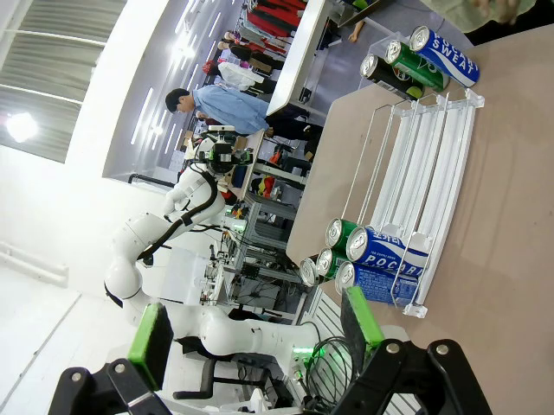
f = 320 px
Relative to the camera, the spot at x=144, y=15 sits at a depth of 3.58 meters.
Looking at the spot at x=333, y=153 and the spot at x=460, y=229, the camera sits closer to the spot at x=460, y=229.
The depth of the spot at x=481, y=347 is 0.37 meters.
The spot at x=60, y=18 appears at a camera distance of 3.27 meters.
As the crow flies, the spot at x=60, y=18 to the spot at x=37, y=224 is 3.12 meters.
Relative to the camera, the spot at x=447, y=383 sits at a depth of 0.08 meters.
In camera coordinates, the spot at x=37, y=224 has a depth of 3.66 meters.
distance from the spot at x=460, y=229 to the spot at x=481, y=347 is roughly 0.23 meters
